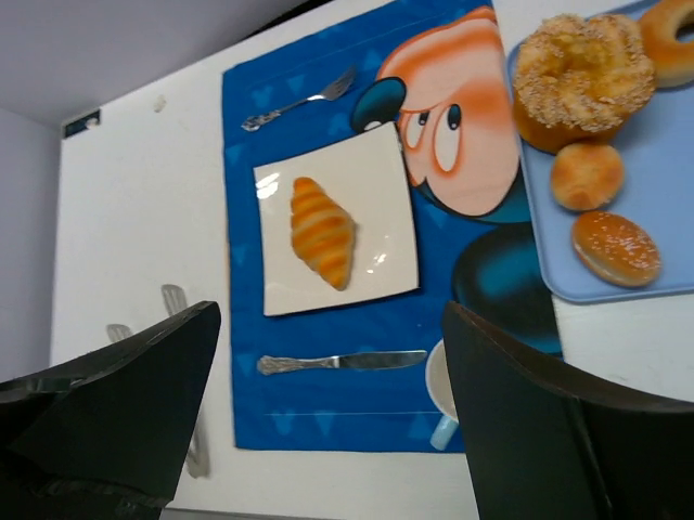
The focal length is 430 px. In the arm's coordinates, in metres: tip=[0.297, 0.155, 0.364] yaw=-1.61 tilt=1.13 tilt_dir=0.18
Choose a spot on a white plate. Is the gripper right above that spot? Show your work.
White plate: at (360, 170)
Where the gripper would land: (477, 339)
Error right in the picture ≈ -0.130 m
Error up in the picture ≈ 0.211 m
Picture right, in the arm's axes = (cos(yaw), sin(yaw)) = (cos(-1.61), sin(-1.61)) = (-0.039, -0.999)
Picture up, in the arm's axes = (-sin(yaw), cos(yaw)) = (0.999, -0.039)
Move = error right · picture right + error up · picture up = -0.130 · (-0.039, -0.999) + 0.211 · (0.999, -0.039) = (0.216, 0.122) m
New position = tip + move = (0.297, 0.155) + (0.216, 0.122) = (0.513, 0.277) m
Length of the move = √(0.216² + 0.122²) = 0.248 m
Lined up (within 0.02 m)? 0.248 ≥ 0.02, so no
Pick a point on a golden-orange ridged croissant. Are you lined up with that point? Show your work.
Golden-orange ridged croissant: at (323, 228)
Where the gripper would land: (477, 339)
Error right in the picture ≈ -0.162 m
Error up in the picture ≈ 0.130 m
Picture right, in the arm's axes = (cos(yaw), sin(yaw)) = (cos(-1.61), sin(-1.61)) = (-0.039, -0.999)
Picture up, in the arm's axes = (-sin(yaw), cos(yaw)) = (0.999, -0.039)
Move = error right · picture right + error up · picture up = -0.162 · (-0.039, -0.999) + 0.130 · (0.999, -0.039) = (0.136, 0.157) m
New position = tip + move = (0.297, 0.155) + (0.136, 0.157) = (0.433, 0.312) m
Length of the move = √(0.136² + 0.157²) = 0.208 m
Lined up (within 0.02 m)? 0.208 ≥ 0.02, so no
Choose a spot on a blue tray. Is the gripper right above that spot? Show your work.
Blue tray: at (656, 199)
Where the gripper would land: (477, 339)
Error right in the picture ≈ 0.178 m
Error up in the picture ≈ 0.134 m
Picture right, in the arm's axes = (cos(yaw), sin(yaw)) = (cos(-1.61), sin(-1.61)) = (-0.039, -0.999)
Picture up, in the arm's axes = (-sin(yaw), cos(yaw)) = (0.999, -0.039)
Move = error right · picture right + error up · picture up = 0.178 · (-0.039, -0.999) + 0.134 · (0.999, -0.039) = (0.127, -0.183) m
New position = tip + move = (0.297, 0.155) + (0.127, -0.183) = (0.424, -0.028) m
Length of the move = √(0.127² + (-0.183)²) = 0.223 m
Lined up (within 0.02 m)? 0.223 ≥ 0.02, so no
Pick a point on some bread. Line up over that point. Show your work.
Bread: at (611, 244)
Where the gripper would land: (477, 339)
Error right in the picture ≈ 0.130 m
Error up in the picture ≈ 0.084 m
Picture right, in the arm's axes = (cos(yaw), sin(yaw)) = (cos(-1.61), sin(-1.61)) = (-0.039, -0.999)
Picture up, in the arm's axes = (-sin(yaw), cos(yaw)) = (0.999, -0.039)
Move = error right · picture right + error up · picture up = 0.130 · (-0.039, -0.999) + 0.084 · (0.999, -0.039) = (0.079, -0.133) m
New position = tip + move = (0.297, 0.155) + (0.079, -0.133) = (0.376, 0.022) m
Length of the move = √(0.079² + (-0.133)²) = 0.155 m
Lined up to begin with (within 0.02 m)? 0.155 ≥ 0.02, so no
